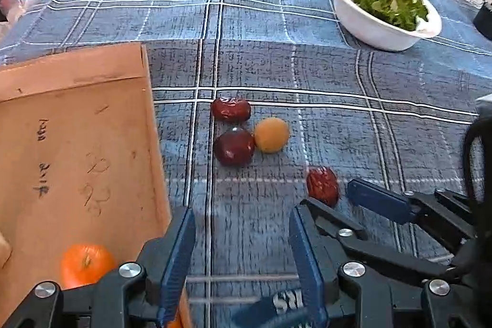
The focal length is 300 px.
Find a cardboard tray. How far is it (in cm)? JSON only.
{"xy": [47, 146], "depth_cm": 19.9}
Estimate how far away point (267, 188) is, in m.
0.21
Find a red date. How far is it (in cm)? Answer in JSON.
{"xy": [321, 179], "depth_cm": 19.5}
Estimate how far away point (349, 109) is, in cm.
24.9
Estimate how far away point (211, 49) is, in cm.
26.1
